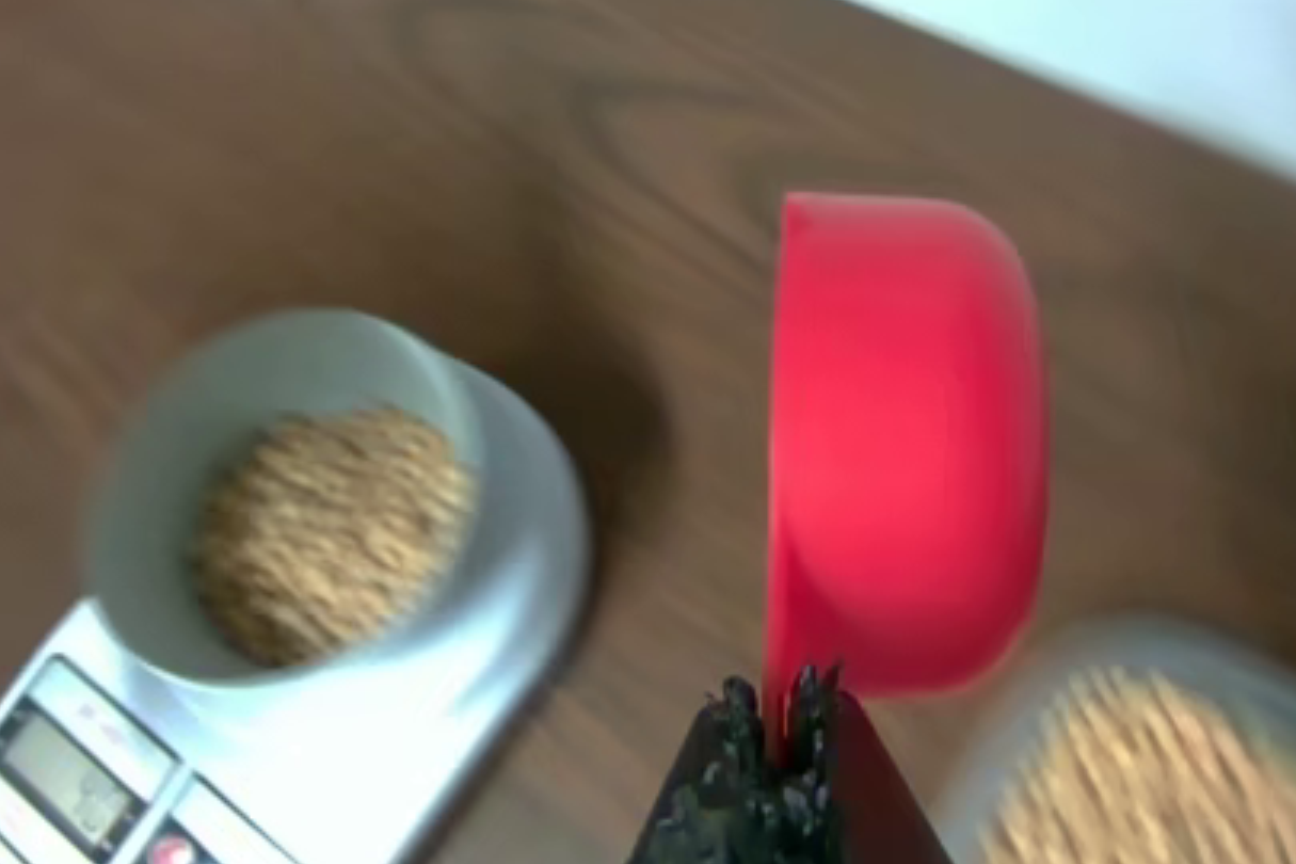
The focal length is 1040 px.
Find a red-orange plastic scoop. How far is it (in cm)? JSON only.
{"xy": [907, 372], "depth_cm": 10.7}
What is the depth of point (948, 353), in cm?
10.9
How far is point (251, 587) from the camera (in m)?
0.328
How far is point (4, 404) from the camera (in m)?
0.432
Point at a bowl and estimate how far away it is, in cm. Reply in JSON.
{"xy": [308, 360], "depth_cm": 33.9}
